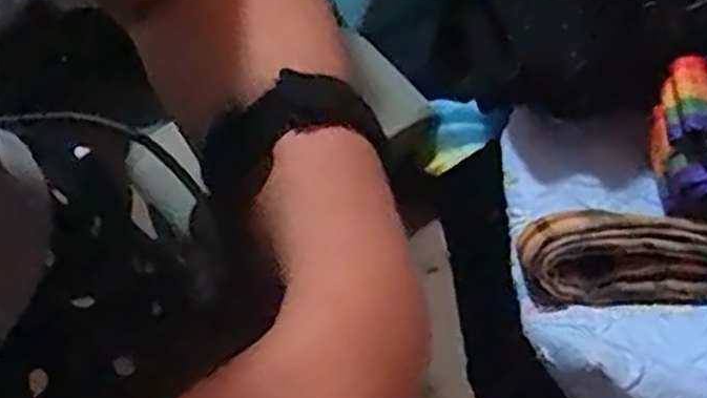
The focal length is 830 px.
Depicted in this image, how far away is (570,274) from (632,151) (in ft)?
0.416

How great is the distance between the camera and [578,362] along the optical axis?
0.282 m

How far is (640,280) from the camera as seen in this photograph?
0.318 m

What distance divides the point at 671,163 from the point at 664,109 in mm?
28

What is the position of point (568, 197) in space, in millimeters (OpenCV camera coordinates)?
(103, 0, 394)

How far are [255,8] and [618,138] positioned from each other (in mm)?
213

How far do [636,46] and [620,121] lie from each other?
0.123ft

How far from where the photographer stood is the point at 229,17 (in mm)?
313

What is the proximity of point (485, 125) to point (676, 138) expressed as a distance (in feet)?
0.416

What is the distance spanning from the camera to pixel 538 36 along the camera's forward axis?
45.3 cm

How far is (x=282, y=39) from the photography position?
0.993ft

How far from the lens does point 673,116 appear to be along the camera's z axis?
36.3 centimetres

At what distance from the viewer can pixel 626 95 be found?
426 mm

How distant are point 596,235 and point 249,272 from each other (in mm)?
134

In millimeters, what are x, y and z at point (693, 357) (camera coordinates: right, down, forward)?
(116, 54, 277)

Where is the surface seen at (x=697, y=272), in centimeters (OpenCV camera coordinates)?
(13.1, 2.8, 31.1)

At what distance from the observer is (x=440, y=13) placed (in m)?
0.483

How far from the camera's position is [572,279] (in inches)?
12.67
